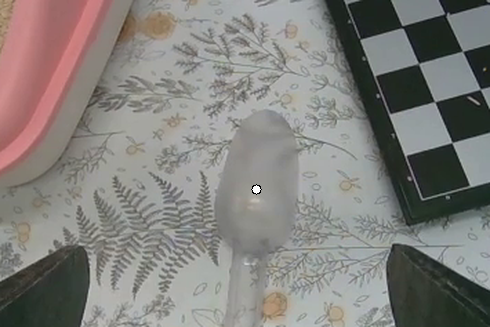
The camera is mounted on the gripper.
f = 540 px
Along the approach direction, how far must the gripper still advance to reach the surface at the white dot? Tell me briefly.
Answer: About 17.3 cm along the axis.
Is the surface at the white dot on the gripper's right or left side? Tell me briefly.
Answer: The surface at the white dot? right.
